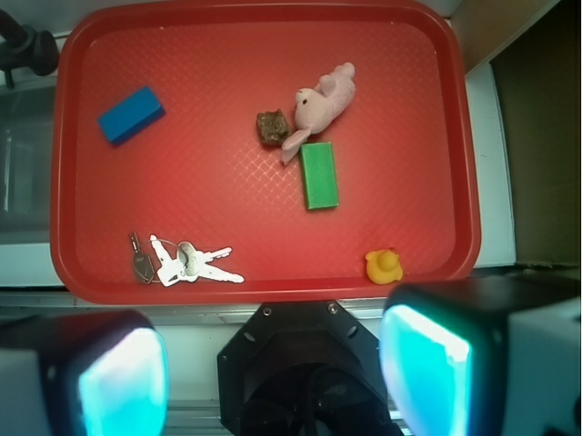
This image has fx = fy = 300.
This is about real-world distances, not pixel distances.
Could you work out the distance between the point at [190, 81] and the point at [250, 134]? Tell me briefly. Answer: Approximately 0.08 meters.
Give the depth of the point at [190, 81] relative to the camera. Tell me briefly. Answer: Approximately 0.30 meters.
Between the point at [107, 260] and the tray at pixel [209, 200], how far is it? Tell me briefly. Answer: About 0.11 meters, straight-line.
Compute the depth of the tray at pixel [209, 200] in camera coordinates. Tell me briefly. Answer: Roughly 0.29 meters from the viewpoint.
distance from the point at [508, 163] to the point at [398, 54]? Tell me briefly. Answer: Close to 0.16 meters.
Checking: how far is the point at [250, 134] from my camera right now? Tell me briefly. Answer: About 0.30 meters.
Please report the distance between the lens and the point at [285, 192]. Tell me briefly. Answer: 0.29 meters.
